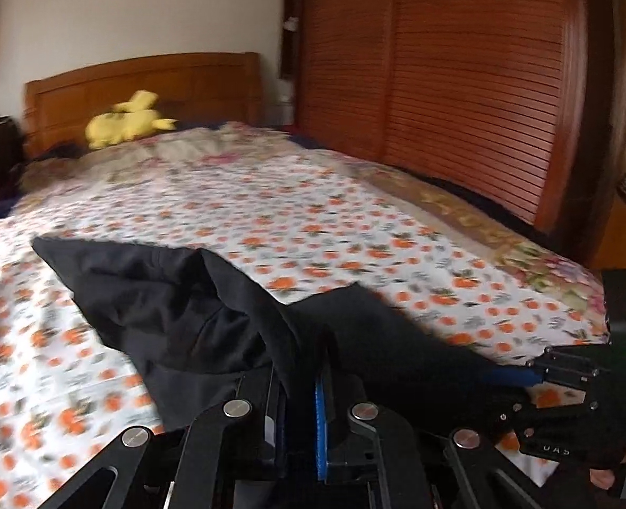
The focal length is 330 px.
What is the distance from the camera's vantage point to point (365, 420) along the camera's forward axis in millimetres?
78

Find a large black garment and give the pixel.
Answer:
(178,310)

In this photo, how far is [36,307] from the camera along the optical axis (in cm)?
41.2

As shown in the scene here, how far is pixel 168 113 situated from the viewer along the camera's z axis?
1.644 metres

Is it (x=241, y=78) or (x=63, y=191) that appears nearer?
(x=63, y=191)

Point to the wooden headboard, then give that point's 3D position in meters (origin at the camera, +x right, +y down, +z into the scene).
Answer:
(148,83), at (-0.943, -1.002, 1.530)

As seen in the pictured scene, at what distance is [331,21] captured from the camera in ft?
4.279

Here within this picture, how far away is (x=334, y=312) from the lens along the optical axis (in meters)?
0.445

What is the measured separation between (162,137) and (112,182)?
51.2 centimetres

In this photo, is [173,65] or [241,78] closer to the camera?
[173,65]

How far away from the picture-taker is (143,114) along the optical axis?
1444 mm

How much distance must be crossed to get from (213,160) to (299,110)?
2.336 feet

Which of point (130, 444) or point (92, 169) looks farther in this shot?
point (92, 169)

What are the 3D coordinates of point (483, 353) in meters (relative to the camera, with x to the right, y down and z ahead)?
(0.230, 0.130, 0.380)

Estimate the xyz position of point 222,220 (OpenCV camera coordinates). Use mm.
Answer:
(-215, -82, 753)

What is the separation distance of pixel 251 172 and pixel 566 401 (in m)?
1.088

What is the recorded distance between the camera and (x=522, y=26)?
0.585 metres

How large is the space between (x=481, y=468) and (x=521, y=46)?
98.6 cm

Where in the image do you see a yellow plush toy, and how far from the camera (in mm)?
(127,121), 1406 mm

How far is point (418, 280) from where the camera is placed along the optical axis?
553mm

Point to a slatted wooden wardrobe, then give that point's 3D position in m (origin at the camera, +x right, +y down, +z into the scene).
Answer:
(453, 66), at (0.446, -0.596, 0.840)

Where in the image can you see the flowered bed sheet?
(252, 204)
